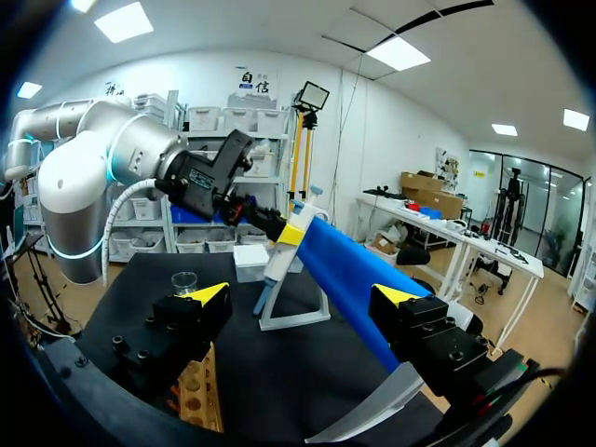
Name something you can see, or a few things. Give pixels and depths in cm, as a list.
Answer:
- pipette (277, 265): 27.3 cm

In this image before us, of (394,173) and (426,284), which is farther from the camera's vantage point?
(394,173)

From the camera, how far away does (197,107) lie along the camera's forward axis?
4.469 feet

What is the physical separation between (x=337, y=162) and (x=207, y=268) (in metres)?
2.325

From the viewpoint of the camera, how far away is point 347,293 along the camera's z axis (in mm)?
179

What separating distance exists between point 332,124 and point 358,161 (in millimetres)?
654

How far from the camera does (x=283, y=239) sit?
0.243 meters

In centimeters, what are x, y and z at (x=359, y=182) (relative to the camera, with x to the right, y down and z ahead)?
(85.0, -52.7, 277.8)

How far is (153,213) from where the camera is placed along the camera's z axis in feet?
4.971

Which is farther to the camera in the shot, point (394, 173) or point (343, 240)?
point (394, 173)

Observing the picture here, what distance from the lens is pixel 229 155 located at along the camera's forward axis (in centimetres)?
20.2

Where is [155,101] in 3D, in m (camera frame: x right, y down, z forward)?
(-1.405, -1.122, 1.237)

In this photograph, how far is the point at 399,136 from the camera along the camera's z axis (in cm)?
283.7

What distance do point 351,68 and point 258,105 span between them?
4.900 ft

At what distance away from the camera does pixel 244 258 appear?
21.96 inches

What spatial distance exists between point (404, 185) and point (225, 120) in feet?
9.059

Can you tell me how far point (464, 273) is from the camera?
196.0 centimetres
